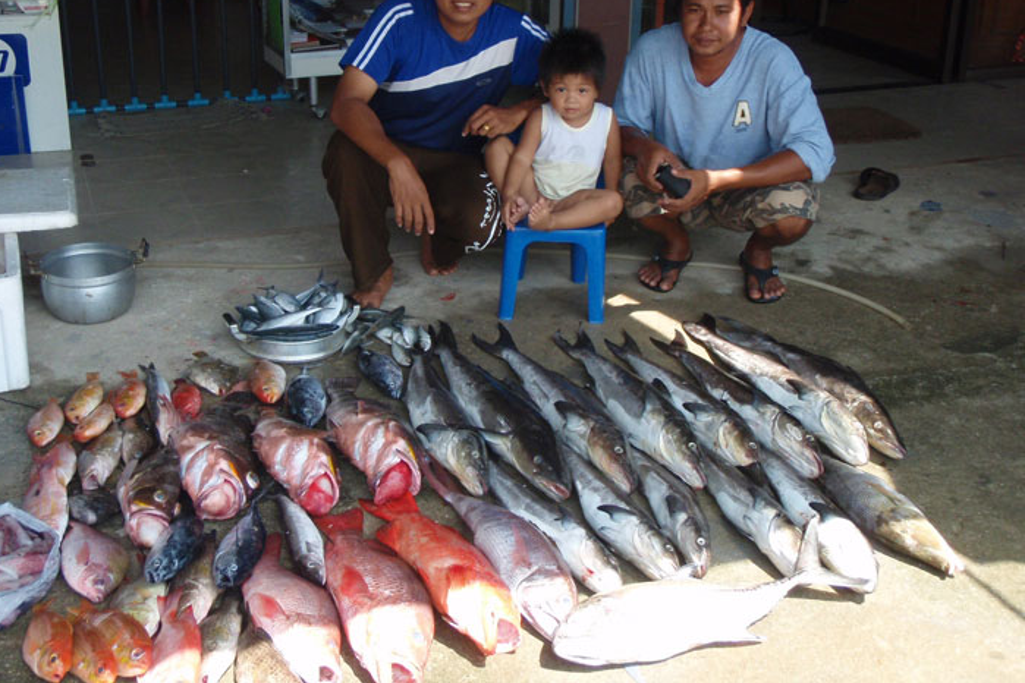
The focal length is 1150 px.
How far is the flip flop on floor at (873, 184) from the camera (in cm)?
568.8
